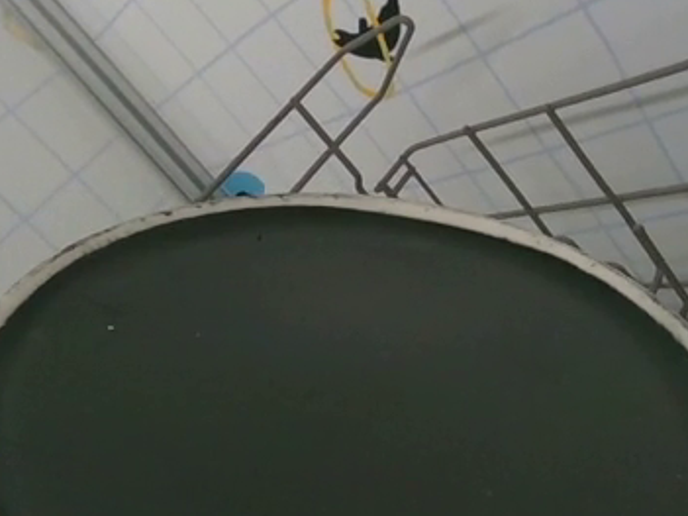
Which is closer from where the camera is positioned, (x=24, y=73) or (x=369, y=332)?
(x=369, y=332)

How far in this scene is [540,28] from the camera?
1.479ft

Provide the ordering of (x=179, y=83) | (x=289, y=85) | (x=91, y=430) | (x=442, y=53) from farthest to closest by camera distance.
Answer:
1. (x=179, y=83)
2. (x=289, y=85)
3. (x=442, y=53)
4. (x=91, y=430)

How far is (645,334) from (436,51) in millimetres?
449

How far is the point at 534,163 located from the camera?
53.5cm

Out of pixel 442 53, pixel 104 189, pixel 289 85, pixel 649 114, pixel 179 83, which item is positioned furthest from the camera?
pixel 104 189

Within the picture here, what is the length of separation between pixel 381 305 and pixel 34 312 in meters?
0.040

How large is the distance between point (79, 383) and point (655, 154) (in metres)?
0.456

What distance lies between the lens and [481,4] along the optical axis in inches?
18.21

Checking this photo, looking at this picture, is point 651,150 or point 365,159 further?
point 365,159

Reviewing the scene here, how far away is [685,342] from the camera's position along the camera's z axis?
0.282 feet

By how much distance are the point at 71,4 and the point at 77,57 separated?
5.2cm

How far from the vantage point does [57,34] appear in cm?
73.4

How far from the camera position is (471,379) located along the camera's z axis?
0.082 m

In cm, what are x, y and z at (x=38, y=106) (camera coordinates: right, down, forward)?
(-30.5, -15.1, 74.4)

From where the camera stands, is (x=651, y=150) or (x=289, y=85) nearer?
(x=651, y=150)

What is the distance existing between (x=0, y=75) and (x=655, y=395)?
76.8 cm

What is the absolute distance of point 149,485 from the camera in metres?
0.066

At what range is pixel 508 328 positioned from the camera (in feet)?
0.293

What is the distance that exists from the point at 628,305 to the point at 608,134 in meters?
0.418

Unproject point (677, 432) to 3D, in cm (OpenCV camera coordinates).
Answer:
(3.1, 1.6, 7.4)

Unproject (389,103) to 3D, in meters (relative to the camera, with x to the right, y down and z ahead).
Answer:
(0.034, -0.117, 0.574)

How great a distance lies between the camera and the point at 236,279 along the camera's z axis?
0.316ft
